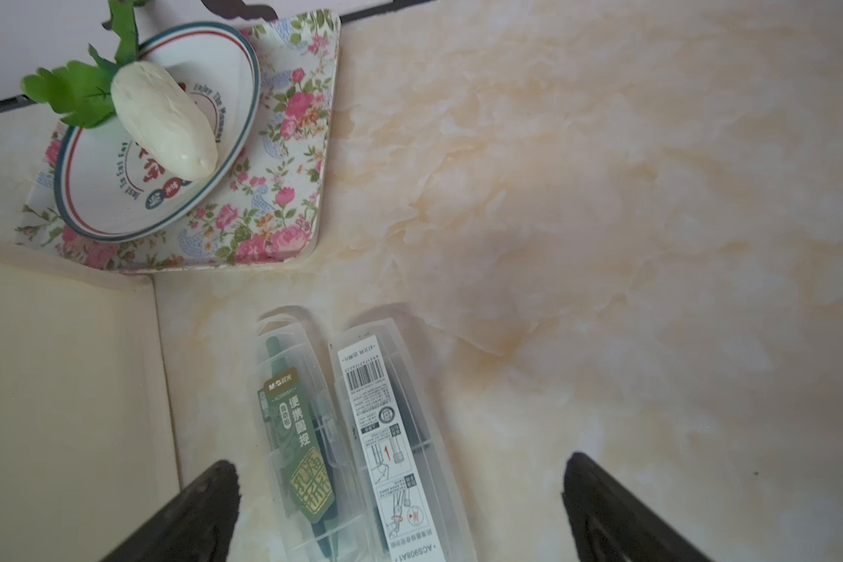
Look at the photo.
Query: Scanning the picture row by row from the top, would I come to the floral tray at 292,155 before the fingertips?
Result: Yes.
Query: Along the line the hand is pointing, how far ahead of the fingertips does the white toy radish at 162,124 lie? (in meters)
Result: 0.199 meters.
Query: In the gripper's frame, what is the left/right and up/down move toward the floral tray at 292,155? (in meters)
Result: Left: 0.087 meters, up: 0.057 meters.
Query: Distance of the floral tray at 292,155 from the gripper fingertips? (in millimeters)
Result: 238 millimeters.
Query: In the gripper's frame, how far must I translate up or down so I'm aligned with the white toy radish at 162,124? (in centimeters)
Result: Up: 7.8 centimeters.
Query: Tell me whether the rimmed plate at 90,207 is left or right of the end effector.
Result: Left.
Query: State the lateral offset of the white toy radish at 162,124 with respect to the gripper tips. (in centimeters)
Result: Left: 17.4 centimeters.
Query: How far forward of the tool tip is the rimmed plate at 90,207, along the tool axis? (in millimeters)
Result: 214 millimeters.
